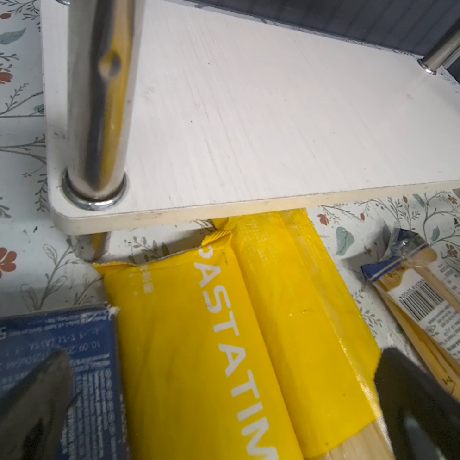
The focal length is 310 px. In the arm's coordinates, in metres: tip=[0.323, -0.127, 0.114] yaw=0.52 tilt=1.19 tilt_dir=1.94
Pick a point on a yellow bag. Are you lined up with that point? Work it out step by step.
Yellow bag: at (188, 344)
Where the gripper would land, going straight down: (170, 400)
Offset right in the picture ≈ 0.007 m
Offset up in the picture ≈ 0.022 m
Picture right, in the arm's axes = (cos(yaw), sin(yaw)) = (cos(0.52), sin(0.52)) = (0.868, 0.497)
Picture up, in the arm's axes = (-sin(yaw), cos(yaw)) = (-0.497, 0.868)
Move = offset right × picture right + offset up × picture up = 0.007 × (0.868, 0.497) + 0.022 × (-0.497, 0.868) = (-0.005, 0.023) m
New position = tip + move = (0.323, -0.127) + (-0.005, 0.023) = (0.318, -0.104) m
Length of the move = √((-0.005)² + 0.023²) = 0.024 m
Lined up (within 0.02 m)? 0.024 ≥ 0.02, so no
